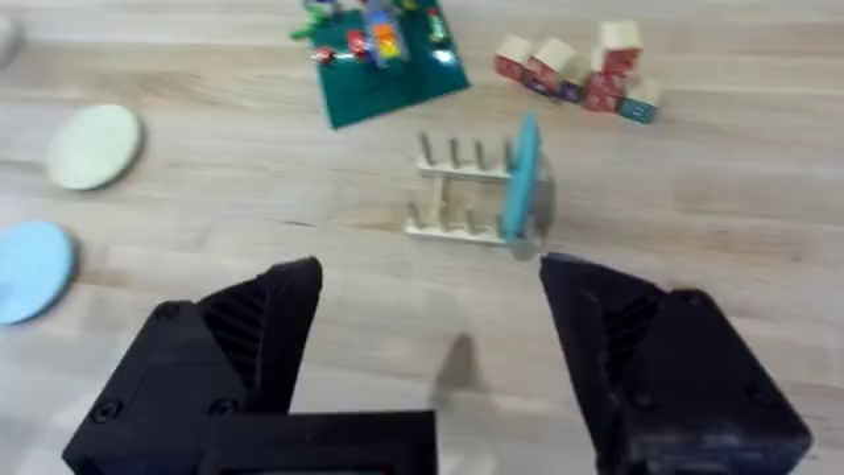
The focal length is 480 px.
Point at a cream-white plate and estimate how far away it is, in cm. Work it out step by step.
Pixel: (96, 145)
Edges: (58, 184), (132, 110)
Span in the image = √((132 − 58)² + (184 − 110)²) = 105 px
Real span ≈ 11.8 cm
Distance = focal length × real span / span in the image = 480 × 11.8 / 105 = 53.9 cm
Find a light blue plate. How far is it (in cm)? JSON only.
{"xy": [28, 269], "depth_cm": 52.1}
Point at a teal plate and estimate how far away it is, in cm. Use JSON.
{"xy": [529, 188], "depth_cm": 35.7}
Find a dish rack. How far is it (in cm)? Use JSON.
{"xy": [459, 198], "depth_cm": 47.7}
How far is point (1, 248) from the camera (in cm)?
53.7
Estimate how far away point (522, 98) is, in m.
0.509
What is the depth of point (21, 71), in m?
0.642
